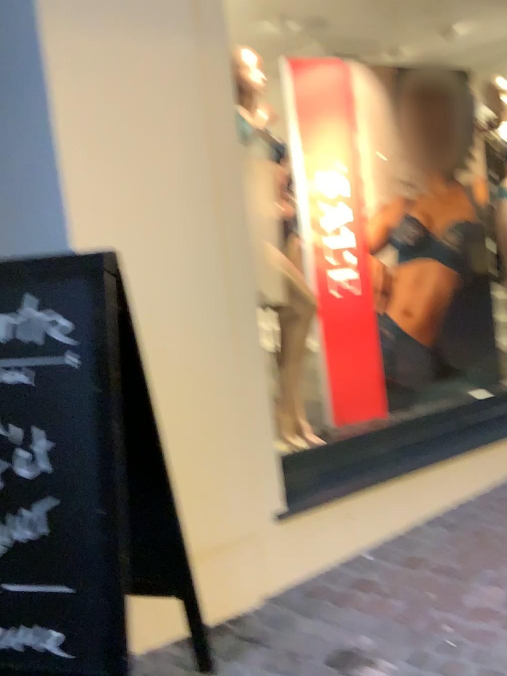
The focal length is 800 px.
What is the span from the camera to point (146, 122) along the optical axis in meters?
2.44

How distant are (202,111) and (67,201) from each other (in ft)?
1.89

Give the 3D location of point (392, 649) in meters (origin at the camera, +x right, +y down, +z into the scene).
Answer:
(0.40, 0.89, 2.29)

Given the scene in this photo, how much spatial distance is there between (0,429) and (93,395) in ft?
0.83

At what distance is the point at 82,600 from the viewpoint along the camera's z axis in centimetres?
176

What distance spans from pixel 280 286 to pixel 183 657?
164 centimetres

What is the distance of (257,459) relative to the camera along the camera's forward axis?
2731 millimetres

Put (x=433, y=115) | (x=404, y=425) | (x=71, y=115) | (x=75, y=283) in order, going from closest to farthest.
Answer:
(x=75, y=283) < (x=71, y=115) < (x=404, y=425) < (x=433, y=115)

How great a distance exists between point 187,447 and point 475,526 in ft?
4.16

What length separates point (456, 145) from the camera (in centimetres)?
454

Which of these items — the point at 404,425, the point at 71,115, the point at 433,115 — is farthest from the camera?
the point at 433,115

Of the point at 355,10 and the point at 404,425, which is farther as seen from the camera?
the point at 355,10

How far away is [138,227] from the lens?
2.42 m

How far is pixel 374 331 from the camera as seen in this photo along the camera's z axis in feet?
13.6

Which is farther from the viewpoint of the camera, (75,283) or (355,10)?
(355,10)

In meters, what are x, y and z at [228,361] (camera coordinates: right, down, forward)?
(-0.08, 0.08, 2.63)

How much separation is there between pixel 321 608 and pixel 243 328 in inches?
37.2

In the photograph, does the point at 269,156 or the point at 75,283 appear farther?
the point at 269,156

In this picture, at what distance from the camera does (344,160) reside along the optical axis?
13.3 ft

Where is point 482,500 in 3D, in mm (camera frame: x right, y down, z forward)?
(954, 676, 3353)

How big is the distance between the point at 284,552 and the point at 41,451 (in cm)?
125

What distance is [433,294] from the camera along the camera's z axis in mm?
4407

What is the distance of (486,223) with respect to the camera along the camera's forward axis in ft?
15.5
